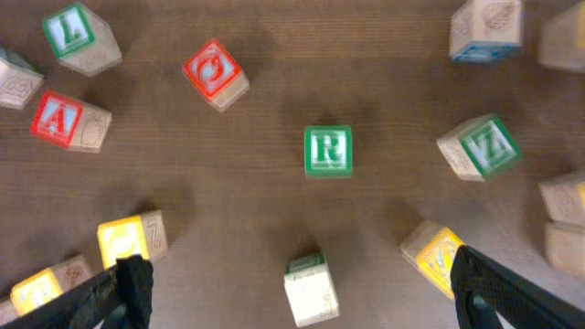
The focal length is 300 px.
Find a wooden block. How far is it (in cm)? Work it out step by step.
Position in the image: (79, 36)
Opposite edges: (55, 53), (109, 27)
Size in the image = √((109 - 55)² + (53 - 27)²) = 60 px
Real size ≈ 4.2 cm
Distance = focal length × real size / size in the image = 300 × 4.2 / 60 = 21.0 cm
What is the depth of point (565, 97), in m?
0.22
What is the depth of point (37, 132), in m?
0.20
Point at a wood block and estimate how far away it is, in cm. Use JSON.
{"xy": [478, 147], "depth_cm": 19.1}
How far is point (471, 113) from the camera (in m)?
0.22
